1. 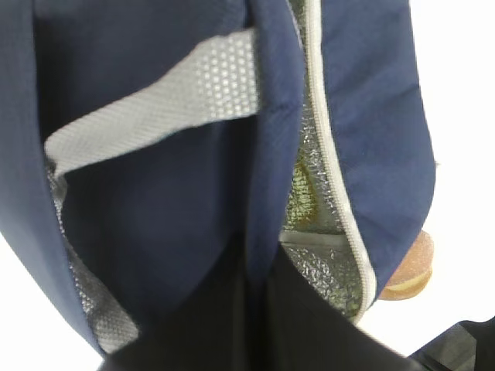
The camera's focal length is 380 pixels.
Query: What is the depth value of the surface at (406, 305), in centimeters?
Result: 41.0 cm.
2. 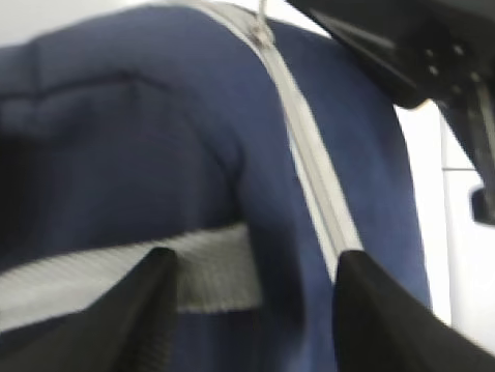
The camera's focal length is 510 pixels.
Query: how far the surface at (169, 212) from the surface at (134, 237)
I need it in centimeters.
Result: 1.0 cm.
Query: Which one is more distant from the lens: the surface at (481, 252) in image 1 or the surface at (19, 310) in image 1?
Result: The surface at (481, 252) in image 1.
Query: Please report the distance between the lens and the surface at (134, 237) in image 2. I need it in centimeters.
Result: 12.4 cm.
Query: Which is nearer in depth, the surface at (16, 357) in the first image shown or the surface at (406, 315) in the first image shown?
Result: The surface at (16, 357) in the first image shown.
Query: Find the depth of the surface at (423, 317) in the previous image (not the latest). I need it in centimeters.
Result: 42.1 cm.
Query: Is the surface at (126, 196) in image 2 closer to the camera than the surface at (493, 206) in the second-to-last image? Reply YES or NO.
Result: YES.
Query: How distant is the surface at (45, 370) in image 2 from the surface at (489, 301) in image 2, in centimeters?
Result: 75.8 cm.
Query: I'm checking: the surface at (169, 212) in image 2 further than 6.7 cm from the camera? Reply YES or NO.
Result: YES.
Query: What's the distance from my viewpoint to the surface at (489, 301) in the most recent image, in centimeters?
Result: 72.3 cm.
